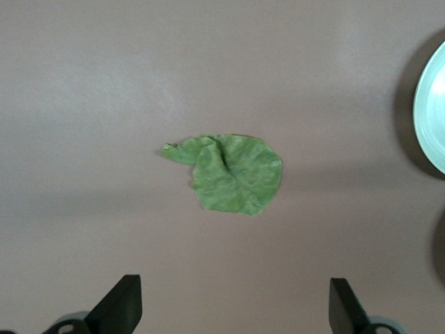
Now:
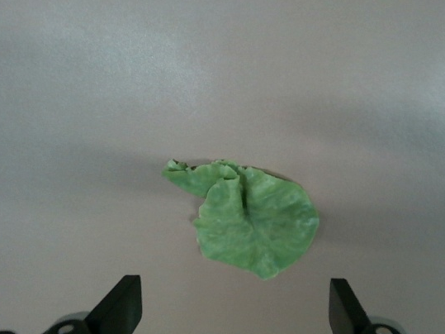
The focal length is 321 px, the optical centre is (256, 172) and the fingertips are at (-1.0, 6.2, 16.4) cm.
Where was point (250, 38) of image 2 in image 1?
[200, 44]
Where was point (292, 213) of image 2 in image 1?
[260, 160]
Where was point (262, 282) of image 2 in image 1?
[252, 218]
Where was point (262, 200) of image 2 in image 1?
[236, 156]
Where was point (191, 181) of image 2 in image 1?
[183, 154]
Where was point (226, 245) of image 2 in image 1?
[219, 196]
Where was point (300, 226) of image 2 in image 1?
[268, 168]
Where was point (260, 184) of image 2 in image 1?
[232, 144]
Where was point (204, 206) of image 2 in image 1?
[196, 170]
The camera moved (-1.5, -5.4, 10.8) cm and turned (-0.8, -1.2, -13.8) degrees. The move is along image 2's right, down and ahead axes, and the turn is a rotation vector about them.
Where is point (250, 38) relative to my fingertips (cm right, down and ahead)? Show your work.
Same point in image 1: (200, 44)
Lens distortion: small, but the shift is too small to rely on once the turn is undone
Depth ≈ 26.2 cm
Right of the camera = (x − centre x) × depth / focal length = (250 − 256) × 26.2 / 321 = -0.5 cm
Down from the camera = (y − centre y) × depth / focal length = (38 − 172) × 26.2 / 321 = -10.9 cm
From the fingertips = (right, down, depth) − fingertips = (-0.5, -10.9, 26.2) − (-1.0, 6.2, 16.4) = (0.5, -17.1, 9.8) cm
Would the fingertips close on that exact spot? no
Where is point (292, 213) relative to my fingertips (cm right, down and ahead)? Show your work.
Same point in image 1: (260, 160)
Lens distortion: small
Corrected for the turn = (260, 160) rotated by (0.8, 1.2, 13.8) degrees = (270, 158)
Shift in y = 158 − 213 = -55 px
Pixels from centre = 158 − 172 = -14 px
Depth = (focal length × move down − pixels from centre × move ahead) / shift = (321 × (-5.4) − (-14) × 10.8) / (-55) = (-1733.4 − (-151.2)) / (-55) = -1582.2 / (-55) = 28.8 cm
Right of the camera = (x − centre x) × depth / focal length = (292 − 256) × 28.8 / 321 = 3.2 cm
Down from the camera = (y − centre y) × depth / focal length = (213 − 172) × 28.8 / 321 = 3.7 cm
From the fingertips = (right, down, depth) − fingertips = (3.2, 3.7, 28.8) − (-1.0, 6.2, 16.4) = (4.2, -2.5, 12.4) cm
Would the fingertips close on that exact spot? no
